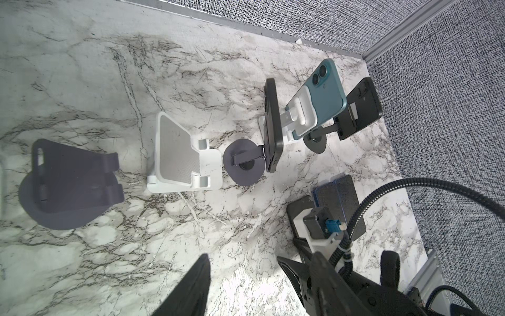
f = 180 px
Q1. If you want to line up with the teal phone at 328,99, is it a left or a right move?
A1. Right.

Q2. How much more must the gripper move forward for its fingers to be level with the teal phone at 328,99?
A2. That'd be 19.7 cm.

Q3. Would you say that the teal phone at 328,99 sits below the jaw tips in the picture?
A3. No.

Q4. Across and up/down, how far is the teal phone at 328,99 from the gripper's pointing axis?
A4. Move 10.1 cm to the right and 5.0 cm up.

